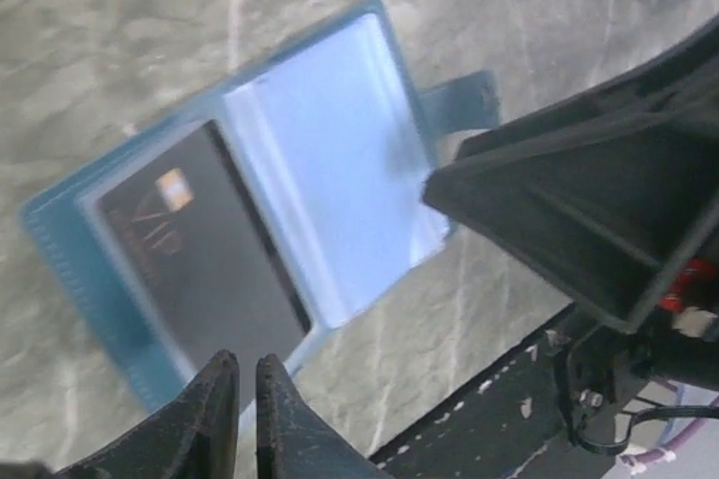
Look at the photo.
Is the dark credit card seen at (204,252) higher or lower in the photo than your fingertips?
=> higher
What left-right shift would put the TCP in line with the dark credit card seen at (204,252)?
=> 1.6 cm left
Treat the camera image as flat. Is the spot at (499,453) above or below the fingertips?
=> below
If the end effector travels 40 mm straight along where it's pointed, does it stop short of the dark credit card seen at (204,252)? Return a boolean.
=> true
